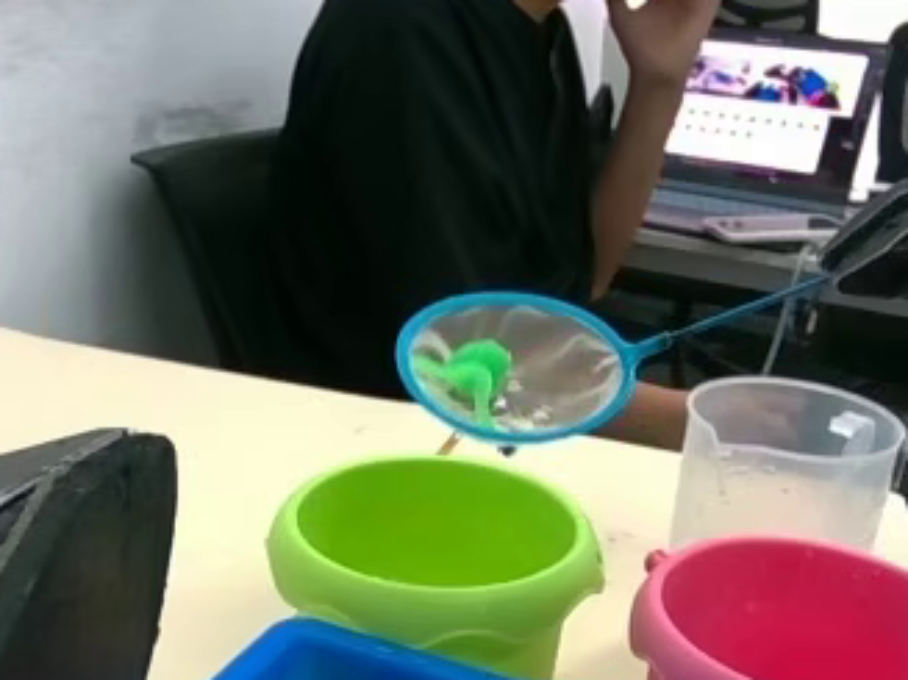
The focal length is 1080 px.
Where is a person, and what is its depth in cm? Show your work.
Location: (462, 137)
Endpoints: (311, 27), (665, 151)
Span in the image = sqrt((665 - 311)**2 + (151 - 27)**2) = 375 px
Actual span ~ 32.7 cm
Distance = focal length * actual span / span in the image = 1080 * 32.7 / 375 = 94.2 cm
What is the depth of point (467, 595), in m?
0.342
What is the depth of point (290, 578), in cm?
36.4
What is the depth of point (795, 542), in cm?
36.5
